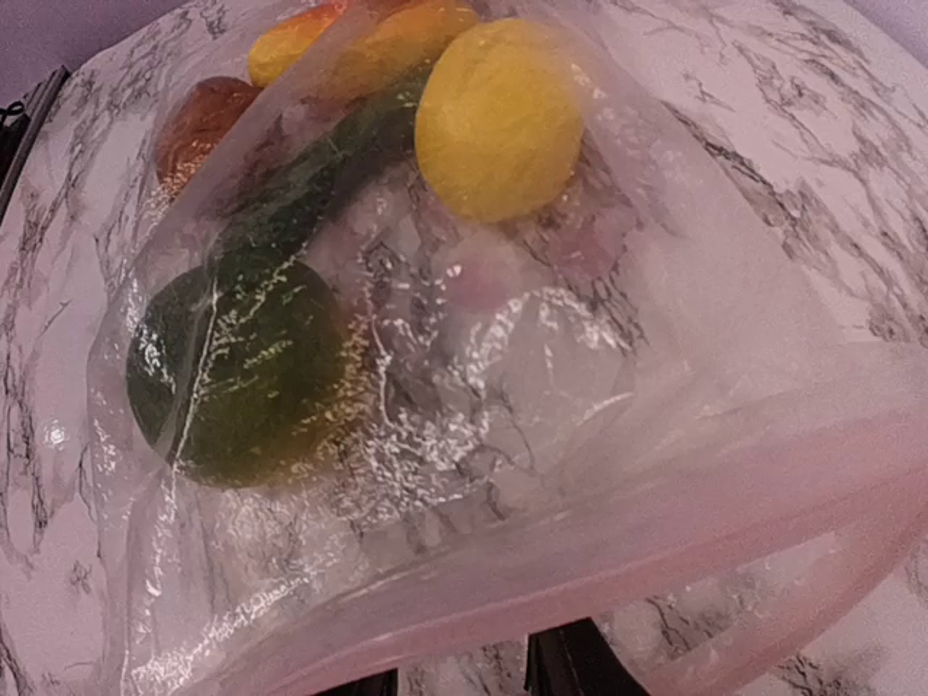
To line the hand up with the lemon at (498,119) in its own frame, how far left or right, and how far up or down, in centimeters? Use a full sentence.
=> The alignment correction needed for the lemon at (498,119) in the gripper's frame is 1.4 centimeters to the right and 8.7 centimeters up.
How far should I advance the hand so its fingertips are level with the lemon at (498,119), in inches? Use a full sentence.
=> The forward offset of the lemon at (498,119) from the gripper's fingertips along the gripper's pointing direction is 4.2 inches.
